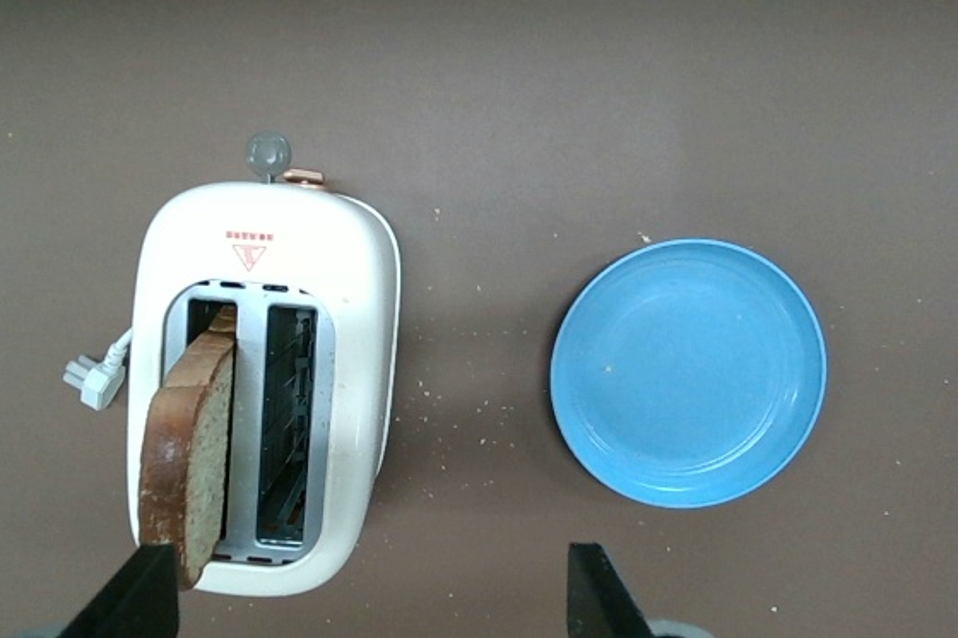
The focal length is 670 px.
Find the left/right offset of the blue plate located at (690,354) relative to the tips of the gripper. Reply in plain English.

Lining my fingers up with the blue plate takes a sideways move of 21.3 centimeters to the right.

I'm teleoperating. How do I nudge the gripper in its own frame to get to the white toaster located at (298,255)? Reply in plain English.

Measured from the fingertips in the gripper frame, the white toaster lies 4.9 centimeters to the left, 7.3 centimeters up and 17.3 centimeters forward.

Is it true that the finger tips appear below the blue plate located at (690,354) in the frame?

Yes.

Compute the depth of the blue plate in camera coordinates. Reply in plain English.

The distance from the camera to the blue plate is 49.0 centimeters.

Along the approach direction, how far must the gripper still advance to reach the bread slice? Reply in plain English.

In the pointing direction, the distance still to close between the jaws and the bread slice is 10.6 centimeters.

